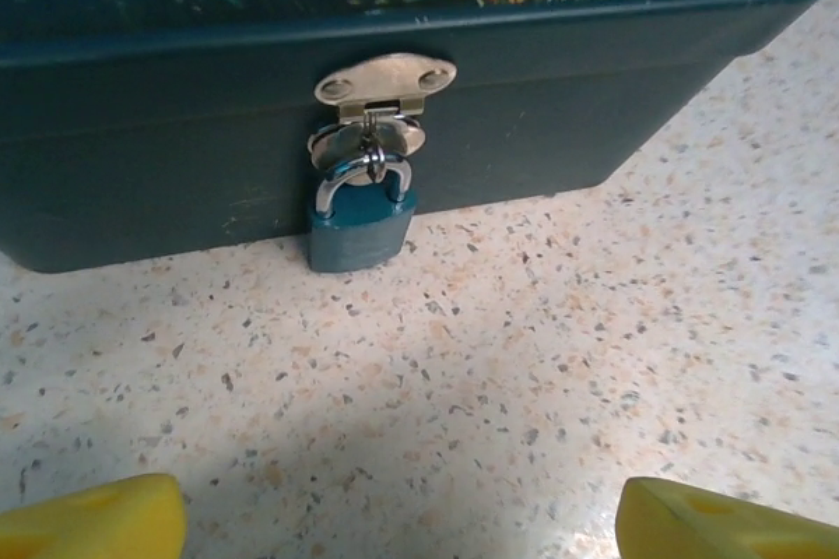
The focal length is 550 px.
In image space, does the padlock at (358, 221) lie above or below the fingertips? Above.
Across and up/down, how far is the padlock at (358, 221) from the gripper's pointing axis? Left 0.009m, up 0.035m.
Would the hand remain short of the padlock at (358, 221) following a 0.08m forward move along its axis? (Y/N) N.
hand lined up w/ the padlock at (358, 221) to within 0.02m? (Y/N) N.
